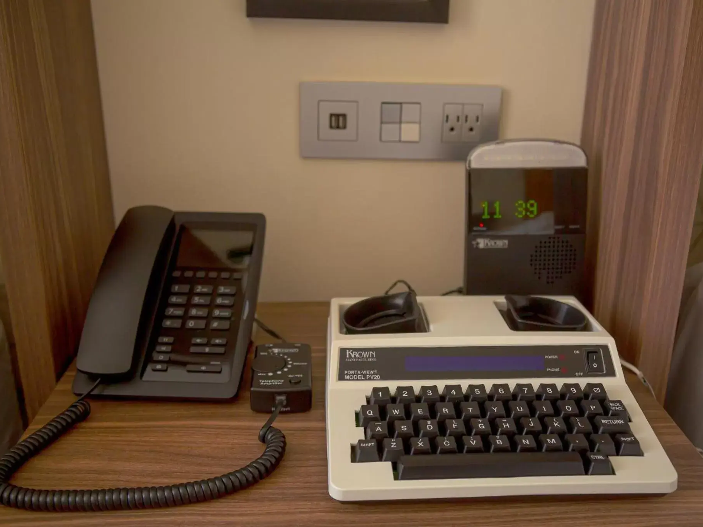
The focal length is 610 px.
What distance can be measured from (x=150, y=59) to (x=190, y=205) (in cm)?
22

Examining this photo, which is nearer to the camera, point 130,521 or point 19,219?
point 130,521

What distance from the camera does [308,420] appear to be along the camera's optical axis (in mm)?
679

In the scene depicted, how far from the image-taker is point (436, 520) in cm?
54

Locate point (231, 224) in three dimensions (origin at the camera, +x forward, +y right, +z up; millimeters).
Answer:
(834, -163, 53)

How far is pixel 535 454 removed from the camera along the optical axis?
566 millimetres

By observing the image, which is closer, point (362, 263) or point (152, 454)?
point (152, 454)

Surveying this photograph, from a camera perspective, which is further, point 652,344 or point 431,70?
point 431,70

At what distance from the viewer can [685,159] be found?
671mm

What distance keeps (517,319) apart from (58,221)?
0.58 meters

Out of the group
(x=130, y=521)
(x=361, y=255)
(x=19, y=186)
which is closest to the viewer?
(x=130, y=521)

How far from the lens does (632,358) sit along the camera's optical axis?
0.77m

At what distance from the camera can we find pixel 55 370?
0.75 metres

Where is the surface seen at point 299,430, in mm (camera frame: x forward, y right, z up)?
(662, -56, -181)

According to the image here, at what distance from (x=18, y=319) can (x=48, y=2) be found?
1.24ft

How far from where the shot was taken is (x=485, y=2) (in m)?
0.90

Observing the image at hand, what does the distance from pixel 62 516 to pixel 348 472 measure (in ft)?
0.82

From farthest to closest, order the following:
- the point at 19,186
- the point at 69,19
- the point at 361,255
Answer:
the point at 361,255
the point at 69,19
the point at 19,186

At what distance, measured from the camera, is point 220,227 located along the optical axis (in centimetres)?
83

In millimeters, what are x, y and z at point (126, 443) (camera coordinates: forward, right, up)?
(640, -233, -186)

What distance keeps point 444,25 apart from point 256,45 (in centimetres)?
28

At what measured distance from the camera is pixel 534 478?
554 mm

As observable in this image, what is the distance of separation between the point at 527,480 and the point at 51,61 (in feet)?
2.33
